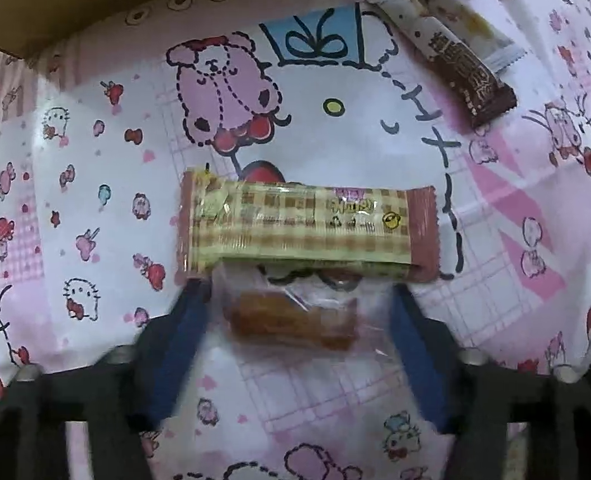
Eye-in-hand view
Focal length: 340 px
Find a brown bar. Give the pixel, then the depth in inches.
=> <467, 75>, 5.0 inches
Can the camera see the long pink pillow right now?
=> no
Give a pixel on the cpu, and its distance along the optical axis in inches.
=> I can't find the cpu in this picture.
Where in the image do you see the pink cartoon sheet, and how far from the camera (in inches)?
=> <13, 176>, 4.8 inches
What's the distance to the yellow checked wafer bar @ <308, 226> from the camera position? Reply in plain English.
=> Close to 4.6 inches.
